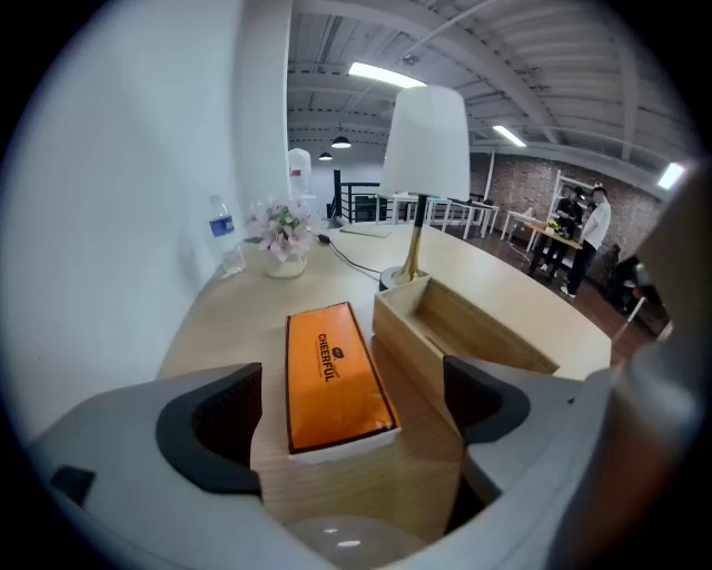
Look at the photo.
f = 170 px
> Estimate depth: the container at pixel (415, 342). In centimeters, please. Return JSON.
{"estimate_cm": 16.7}
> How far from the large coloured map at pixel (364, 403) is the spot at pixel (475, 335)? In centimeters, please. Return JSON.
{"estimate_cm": null}
